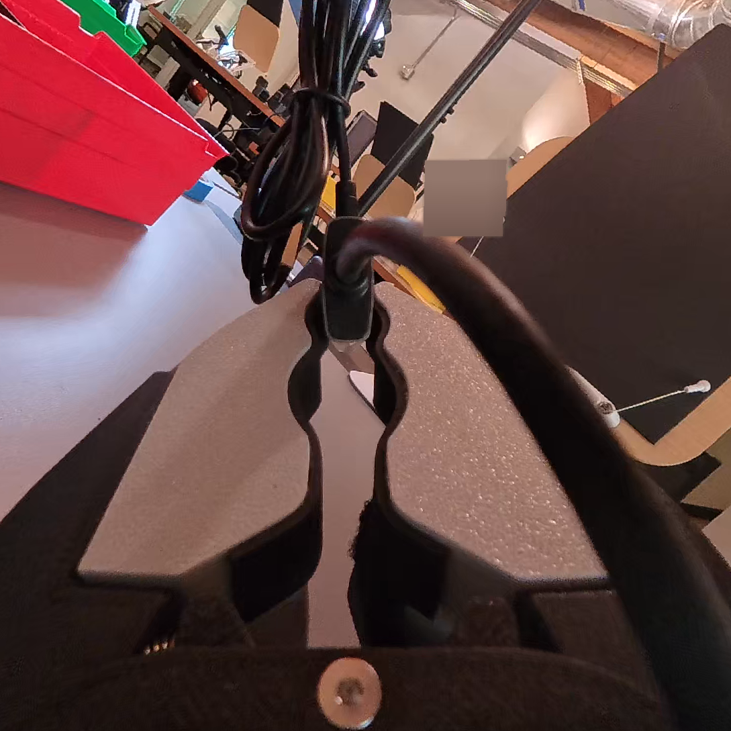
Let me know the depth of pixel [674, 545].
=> Around 65 mm.
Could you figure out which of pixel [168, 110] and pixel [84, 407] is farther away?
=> Pixel [168, 110].
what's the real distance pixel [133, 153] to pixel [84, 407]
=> Around 248 mm.
